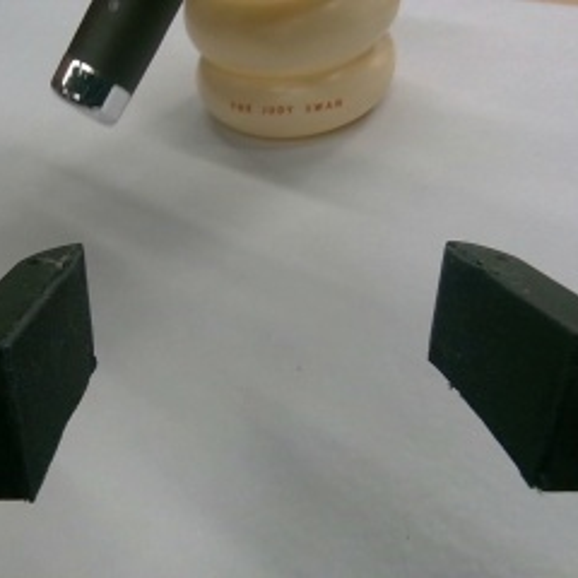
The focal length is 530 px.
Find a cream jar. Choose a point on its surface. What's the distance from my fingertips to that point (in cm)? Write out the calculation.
Where the fingertips would meet: at (266, 319), depth ≈ 11.2 cm
Cream jar: at (299, 54), depth ≈ 22.5 cm
Ahead = object depth − fingertip depth = 22.5 − 11.2 = 11.3 cm
Right of the fingertips ≈ 2.3 cm
Down from the fingertips ≈ -10.8 cm
Total distance = √(ahead² + right² + down²) = √(11.3² + 2.3² + (-10.8)²) = 15.8 cm
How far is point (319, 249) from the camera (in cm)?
20.8
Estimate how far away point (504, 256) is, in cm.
9.6
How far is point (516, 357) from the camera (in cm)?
8.3
